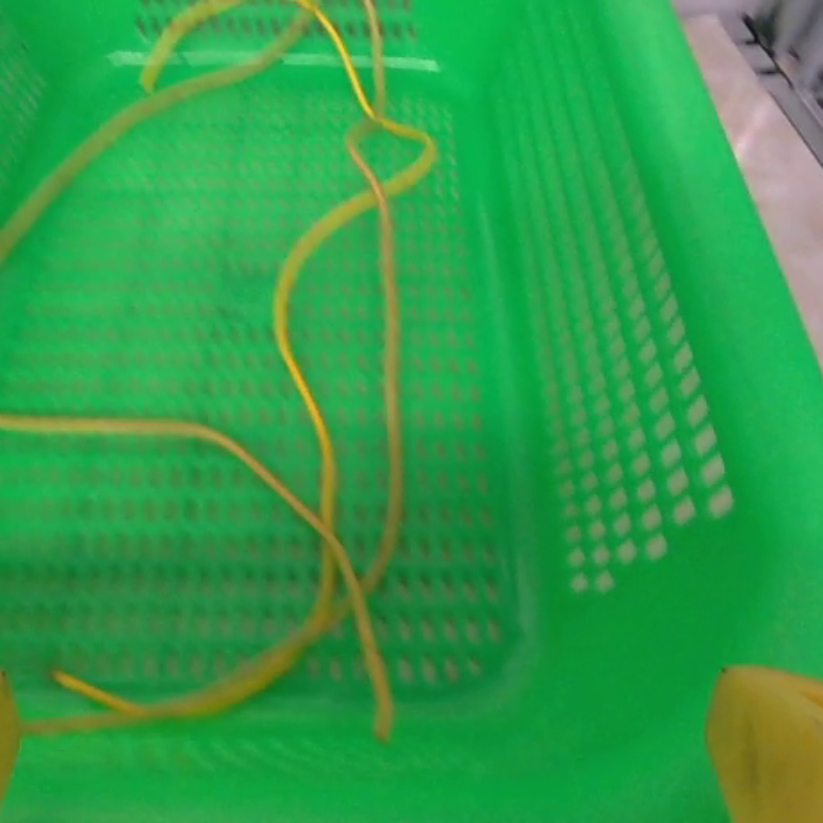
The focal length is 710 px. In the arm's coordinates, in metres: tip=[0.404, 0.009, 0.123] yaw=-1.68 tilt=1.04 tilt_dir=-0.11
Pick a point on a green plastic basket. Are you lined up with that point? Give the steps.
Green plastic basket: pixel (639, 515)
Going straight down, the gripper lands at: (366, 801)
Gap right in the picture ≈ 0.067 m
Gap up in the picture ≈ 0.056 m
Picture right, in the arm's axes = (cos(yaw), sin(yaw)) = (cos(-1.68), sin(-1.68)) = (-0.109, -0.994)
Picture up, in the arm's axes = (-sin(yaw), cos(yaw)) = (0.994, -0.109)
Move = gap right × picture right + gap up × picture up = 0.067 × (-0.109, -0.994) + 0.056 × (0.994, -0.109) = (0.048, -0.073) m
Target = tip + move = (0.404, 0.009) + (0.048, -0.073) = (0.452, -0.064) m
Length of the move = √(0.048² + (-0.073)²) = 0.087 m
Lined up (within 0.02 m)? 0.087 ≥ 0.02, so no
